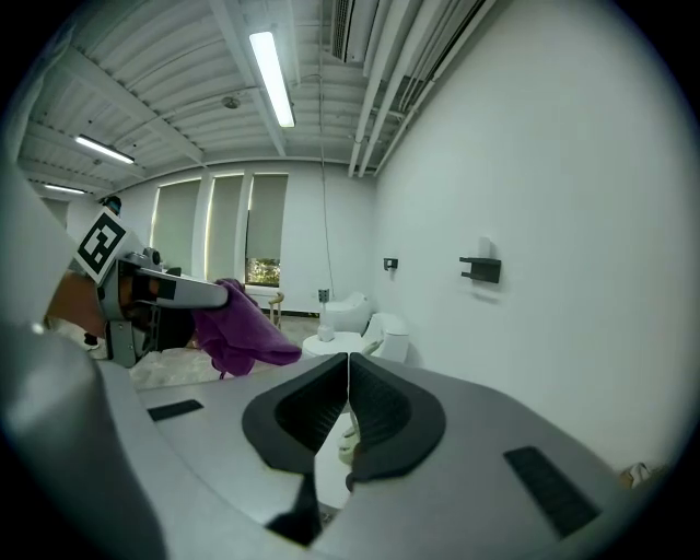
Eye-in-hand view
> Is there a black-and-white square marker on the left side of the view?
Yes, there is.
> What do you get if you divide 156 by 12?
156 divided by 12 is 13.
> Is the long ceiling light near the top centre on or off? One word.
On
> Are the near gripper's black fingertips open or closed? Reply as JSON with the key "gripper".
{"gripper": "closed"}
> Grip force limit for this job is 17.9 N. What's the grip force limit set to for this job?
17.9 N
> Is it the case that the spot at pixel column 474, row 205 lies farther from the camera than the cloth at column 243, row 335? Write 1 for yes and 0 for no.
1
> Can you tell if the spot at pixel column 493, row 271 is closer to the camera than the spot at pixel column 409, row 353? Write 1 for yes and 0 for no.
1
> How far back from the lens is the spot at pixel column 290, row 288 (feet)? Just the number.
9.0
